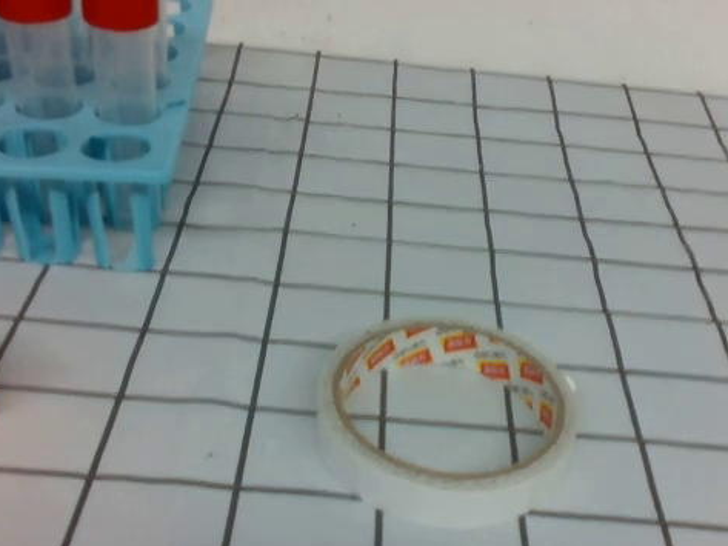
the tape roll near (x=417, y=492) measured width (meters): 0.097
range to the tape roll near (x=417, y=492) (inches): 12.7
